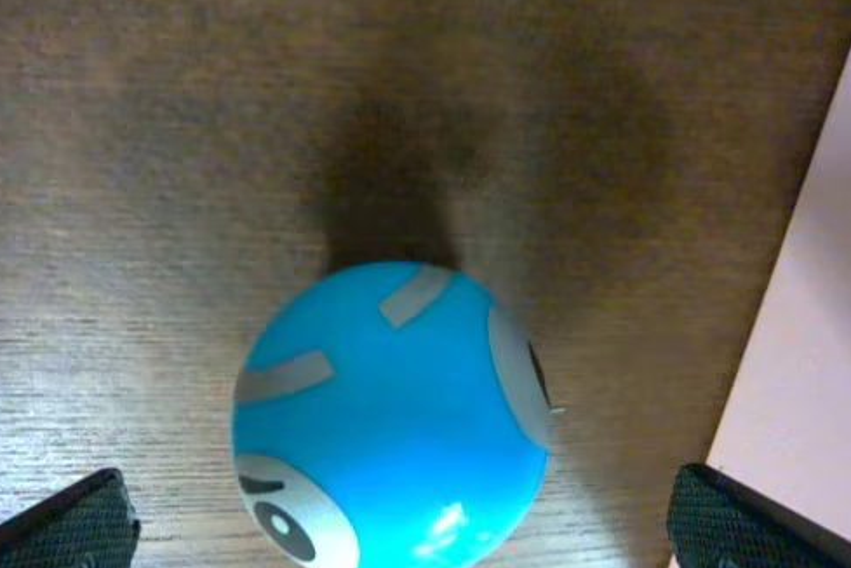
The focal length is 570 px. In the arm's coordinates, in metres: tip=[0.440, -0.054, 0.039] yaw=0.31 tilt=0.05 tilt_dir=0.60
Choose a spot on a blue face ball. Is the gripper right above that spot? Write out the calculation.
Blue face ball: pixel (392, 419)
Spot straight below the gripper: (402, 497)
Gap right in the picture: about -0.002 m
Gap up in the picture: about 0.020 m
Picture right, in the arm's axes = (cos(yaw), sin(yaw)) = (cos(0.31), sin(0.31)) = (0.952, 0.305)
Picture up, in the arm's axes = (-sin(yaw), cos(yaw)) = (-0.305, 0.952)
Move = gap right * picture right + gap up * picture up = -0.002 * (0.952, 0.305) + 0.020 * (-0.305, 0.952) = (-0.008, 0.018) m
New position = tip + move = (0.440, -0.054) + (-0.008, 0.018) = (0.432, -0.036) m
Distance to move = sqrt((-0.008)^2 + 0.018^2) = 0.01970 m
Lined up (within 0.02 m)? 0.01970 < 0.02, so yes
